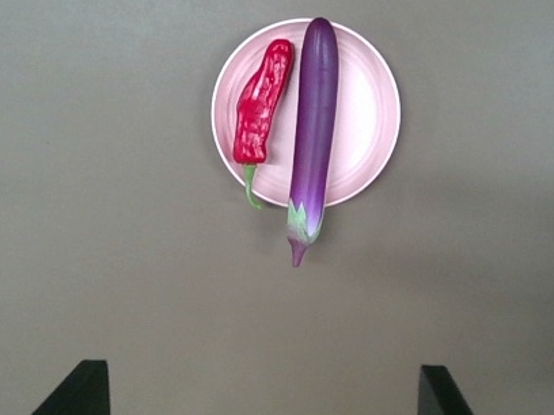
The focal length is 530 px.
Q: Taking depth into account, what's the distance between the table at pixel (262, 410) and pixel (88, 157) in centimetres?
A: About 36.9 cm
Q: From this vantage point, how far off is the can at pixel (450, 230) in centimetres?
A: Not in the image
